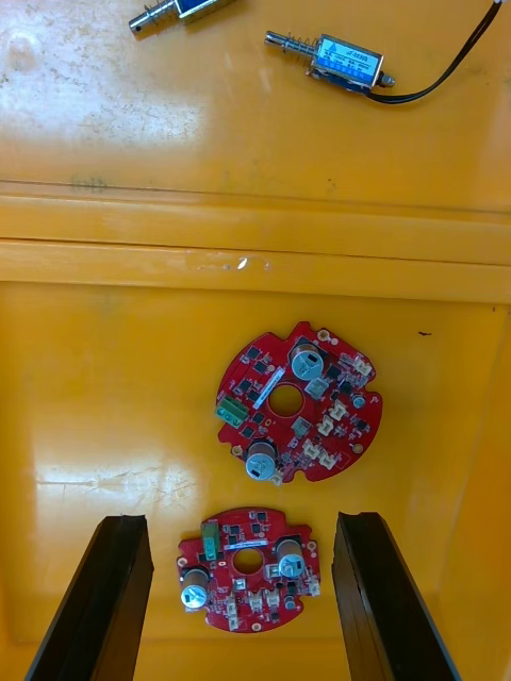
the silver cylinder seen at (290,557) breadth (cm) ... 1.5
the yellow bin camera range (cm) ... 15.0
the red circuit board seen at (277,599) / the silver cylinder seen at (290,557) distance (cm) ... 4.4
